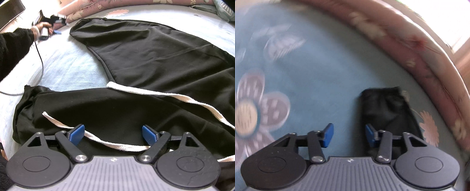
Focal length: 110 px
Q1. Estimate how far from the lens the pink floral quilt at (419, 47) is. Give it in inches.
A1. around 14.5 inches

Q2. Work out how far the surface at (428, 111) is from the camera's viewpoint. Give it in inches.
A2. around 14.4 inches

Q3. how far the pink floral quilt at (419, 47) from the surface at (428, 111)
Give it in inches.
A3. around 10.2 inches

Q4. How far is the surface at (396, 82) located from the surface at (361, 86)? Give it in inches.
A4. around 6.2 inches

